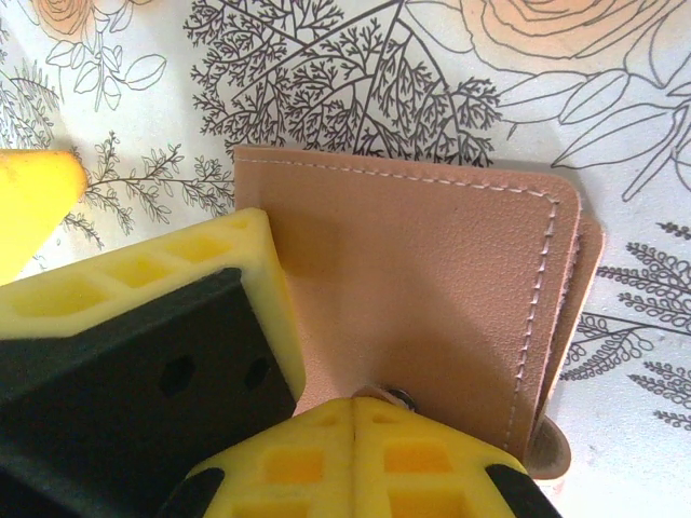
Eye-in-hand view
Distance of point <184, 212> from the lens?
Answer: Approximately 5.1 in.
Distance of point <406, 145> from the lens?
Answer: Approximately 3.4 in.
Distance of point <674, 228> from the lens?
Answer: Approximately 2.7 in.
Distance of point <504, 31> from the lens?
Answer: Approximately 2.8 in.
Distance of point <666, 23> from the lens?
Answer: Approximately 2.4 in.
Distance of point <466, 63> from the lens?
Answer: Approximately 3.0 in.
